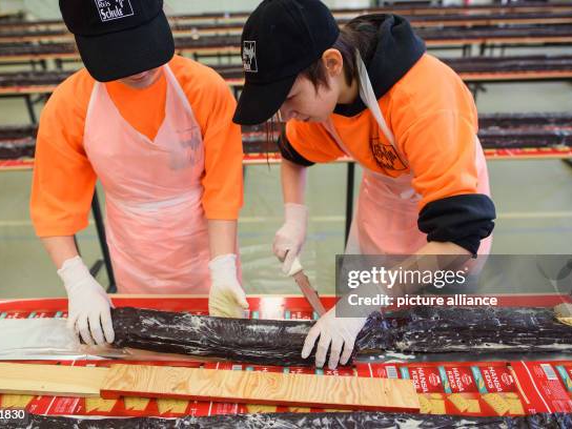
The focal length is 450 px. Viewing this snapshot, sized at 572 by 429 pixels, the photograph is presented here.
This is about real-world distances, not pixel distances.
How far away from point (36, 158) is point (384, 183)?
1.07 m

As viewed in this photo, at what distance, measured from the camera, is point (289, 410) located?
3.55ft

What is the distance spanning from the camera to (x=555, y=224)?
338 cm

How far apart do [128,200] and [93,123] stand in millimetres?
310

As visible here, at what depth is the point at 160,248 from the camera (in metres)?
1.57

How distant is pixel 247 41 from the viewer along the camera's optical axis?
0.96m

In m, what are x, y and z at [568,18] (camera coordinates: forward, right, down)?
(6.63, 4.09, -2.84)

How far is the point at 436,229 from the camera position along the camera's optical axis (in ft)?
3.35

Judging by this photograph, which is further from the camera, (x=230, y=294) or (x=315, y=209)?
(x=315, y=209)

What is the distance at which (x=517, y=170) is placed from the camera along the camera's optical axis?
13.9 ft

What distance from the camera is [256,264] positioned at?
2983mm

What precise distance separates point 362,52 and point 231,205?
23.7 inches

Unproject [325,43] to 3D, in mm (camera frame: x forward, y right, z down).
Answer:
(960, 83, -362)

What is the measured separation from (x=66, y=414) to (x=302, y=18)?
3.47ft

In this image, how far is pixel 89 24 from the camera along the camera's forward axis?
3.28ft

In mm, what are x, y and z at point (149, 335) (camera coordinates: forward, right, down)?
(1229, -373, 332)

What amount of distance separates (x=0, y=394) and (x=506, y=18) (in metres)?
7.68

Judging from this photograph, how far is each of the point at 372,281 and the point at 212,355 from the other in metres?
0.48

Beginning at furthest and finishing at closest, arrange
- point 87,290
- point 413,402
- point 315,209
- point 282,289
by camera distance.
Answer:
1. point 315,209
2. point 282,289
3. point 87,290
4. point 413,402

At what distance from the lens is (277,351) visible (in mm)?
1205

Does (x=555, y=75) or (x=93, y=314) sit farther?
(x=555, y=75)

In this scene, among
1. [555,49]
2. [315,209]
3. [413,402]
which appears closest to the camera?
[413,402]

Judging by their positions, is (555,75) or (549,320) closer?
(549,320)
